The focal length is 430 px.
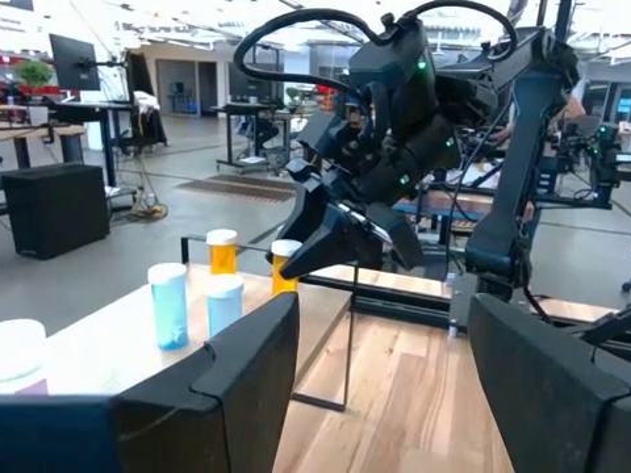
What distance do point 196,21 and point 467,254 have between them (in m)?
5.397

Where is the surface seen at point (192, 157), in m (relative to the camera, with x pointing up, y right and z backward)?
(1.080, -1.651, -5.953)

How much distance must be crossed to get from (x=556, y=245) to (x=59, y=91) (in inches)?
176.26

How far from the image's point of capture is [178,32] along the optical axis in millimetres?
5103

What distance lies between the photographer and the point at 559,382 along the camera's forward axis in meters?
0.067

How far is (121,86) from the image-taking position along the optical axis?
166.05 inches

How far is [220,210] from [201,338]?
4056 millimetres

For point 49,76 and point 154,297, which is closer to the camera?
point 154,297

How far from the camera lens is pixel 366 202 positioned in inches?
15.59

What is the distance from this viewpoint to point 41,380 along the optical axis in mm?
234

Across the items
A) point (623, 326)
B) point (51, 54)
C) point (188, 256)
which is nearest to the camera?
point (188, 256)

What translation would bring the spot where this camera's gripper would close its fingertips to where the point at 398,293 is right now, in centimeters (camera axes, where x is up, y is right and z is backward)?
(-7.8, 12.4, -61.4)

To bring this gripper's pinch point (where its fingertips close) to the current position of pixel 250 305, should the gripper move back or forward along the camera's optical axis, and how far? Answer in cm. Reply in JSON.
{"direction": "forward", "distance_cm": 29.6}

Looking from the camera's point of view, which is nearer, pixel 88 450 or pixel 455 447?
pixel 88 450

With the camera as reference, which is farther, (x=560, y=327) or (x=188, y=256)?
(x=560, y=327)

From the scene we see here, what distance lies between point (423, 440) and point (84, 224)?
3.362 m

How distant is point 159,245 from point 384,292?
2.914m

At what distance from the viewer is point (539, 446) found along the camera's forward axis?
0.239ft

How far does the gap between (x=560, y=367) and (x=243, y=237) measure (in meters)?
3.553

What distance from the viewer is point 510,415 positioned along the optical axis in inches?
3.25

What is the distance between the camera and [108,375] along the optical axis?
301 millimetres

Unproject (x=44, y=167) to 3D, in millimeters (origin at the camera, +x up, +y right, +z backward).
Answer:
(493, -1927, -3204)

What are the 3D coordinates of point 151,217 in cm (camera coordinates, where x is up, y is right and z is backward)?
(17.2, -146.6, -398.7)

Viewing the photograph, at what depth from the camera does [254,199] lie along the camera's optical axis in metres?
4.767

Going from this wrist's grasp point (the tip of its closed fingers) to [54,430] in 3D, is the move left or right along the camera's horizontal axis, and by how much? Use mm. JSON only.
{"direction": "left", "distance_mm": 41}

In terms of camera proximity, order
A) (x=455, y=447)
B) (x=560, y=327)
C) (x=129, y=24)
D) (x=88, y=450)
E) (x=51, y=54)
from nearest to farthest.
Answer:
(x=88, y=450) < (x=455, y=447) < (x=560, y=327) < (x=51, y=54) < (x=129, y=24)

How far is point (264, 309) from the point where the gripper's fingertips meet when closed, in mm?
34
